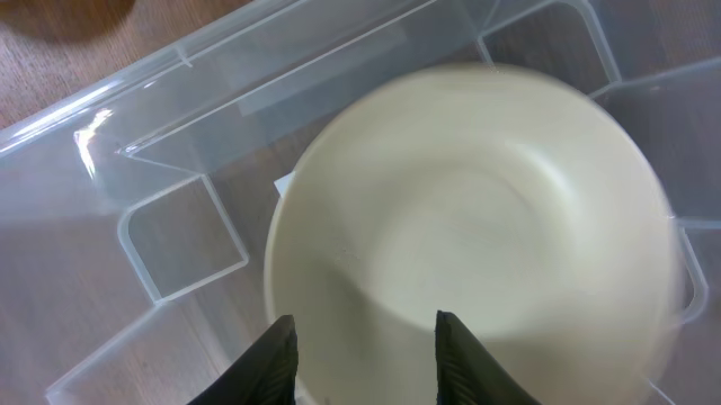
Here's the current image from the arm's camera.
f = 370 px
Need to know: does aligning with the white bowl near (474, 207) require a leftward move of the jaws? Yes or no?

no

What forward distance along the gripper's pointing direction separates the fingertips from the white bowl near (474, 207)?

14.1 cm

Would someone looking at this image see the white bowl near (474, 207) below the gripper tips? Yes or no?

no

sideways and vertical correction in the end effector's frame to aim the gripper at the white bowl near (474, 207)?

right 7.5 cm / down 3.0 cm

